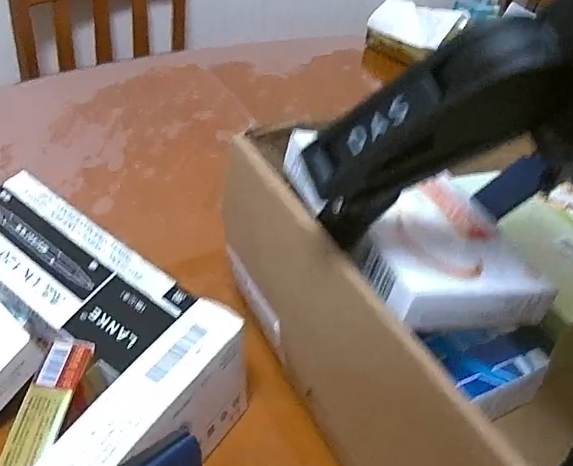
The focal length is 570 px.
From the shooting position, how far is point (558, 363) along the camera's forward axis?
0.281 metres

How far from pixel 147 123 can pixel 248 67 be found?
0.577ft

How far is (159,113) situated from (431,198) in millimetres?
360

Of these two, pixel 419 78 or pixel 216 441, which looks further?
pixel 216 441

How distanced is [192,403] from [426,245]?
11.4 centimetres

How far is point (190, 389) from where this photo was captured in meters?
0.220

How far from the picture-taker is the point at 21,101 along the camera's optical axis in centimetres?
57.0

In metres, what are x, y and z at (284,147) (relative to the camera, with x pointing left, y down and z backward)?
(0.002, -0.045, -0.304)

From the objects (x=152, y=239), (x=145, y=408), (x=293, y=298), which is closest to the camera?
(x=145, y=408)

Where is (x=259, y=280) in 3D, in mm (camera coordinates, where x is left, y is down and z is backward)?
(13, 23, -278)

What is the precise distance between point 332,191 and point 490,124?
0.173ft

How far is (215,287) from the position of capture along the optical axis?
1.149 feet

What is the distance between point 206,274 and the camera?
0.360 meters

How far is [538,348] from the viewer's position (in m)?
0.269

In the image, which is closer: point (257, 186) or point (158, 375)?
point (158, 375)

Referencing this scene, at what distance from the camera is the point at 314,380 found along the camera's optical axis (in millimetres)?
244

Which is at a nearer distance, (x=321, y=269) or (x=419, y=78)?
(x=419, y=78)

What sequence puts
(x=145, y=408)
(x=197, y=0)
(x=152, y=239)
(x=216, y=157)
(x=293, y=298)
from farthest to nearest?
(x=197, y=0)
(x=216, y=157)
(x=152, y=239)
(x=293, y=298)
(x=145, y=408)

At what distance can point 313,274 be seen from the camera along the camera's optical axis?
0.733ft

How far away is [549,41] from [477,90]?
2.6 cm

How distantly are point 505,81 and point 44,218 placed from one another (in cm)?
26.5

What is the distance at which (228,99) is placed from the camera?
1.892ft

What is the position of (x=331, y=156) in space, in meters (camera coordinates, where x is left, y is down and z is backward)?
(-0.014, -0.024, -0.177)
